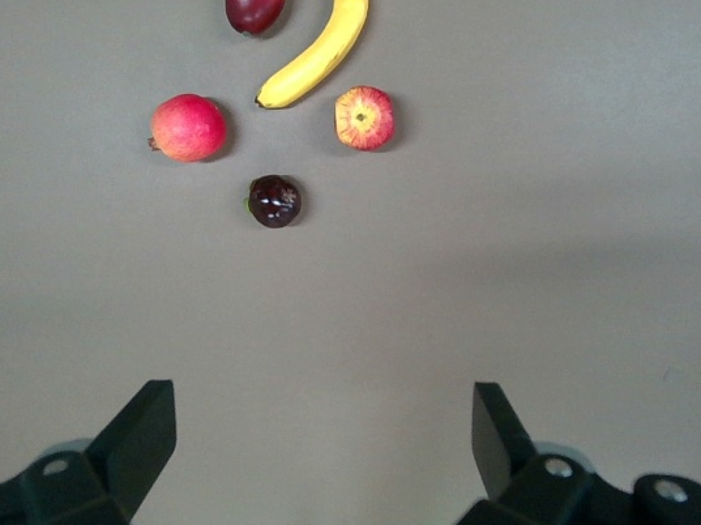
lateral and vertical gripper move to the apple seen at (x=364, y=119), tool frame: 2.0 cm to the right, 13.2 cm up
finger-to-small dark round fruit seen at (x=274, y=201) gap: 41.7 cm
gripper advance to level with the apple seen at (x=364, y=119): 38.2 cm
